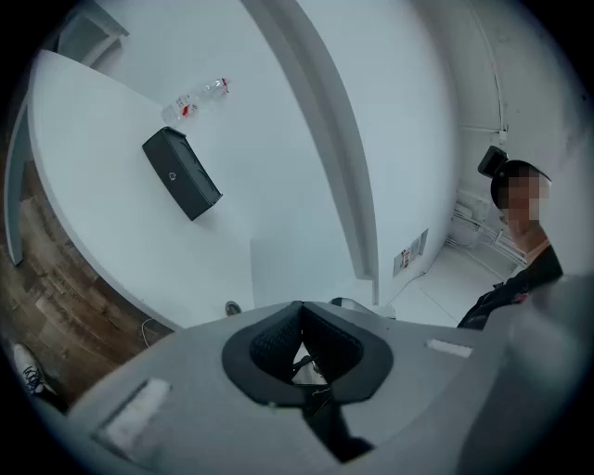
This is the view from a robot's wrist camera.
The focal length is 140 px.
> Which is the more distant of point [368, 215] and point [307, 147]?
Of point [368, 215] and point [307, 147], the one sitting further away is point [368, 215].
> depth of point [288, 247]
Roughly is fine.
Point [288, 247] sits 86 centimeters from the camera.
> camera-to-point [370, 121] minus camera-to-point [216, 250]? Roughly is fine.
From the viewpoint, point [370, 121] is farther than point [216, 250] by approximately 10 centimeters.
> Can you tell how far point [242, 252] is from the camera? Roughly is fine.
In camera coordinates, point [242, 252] has a depth of 58 centimeters.
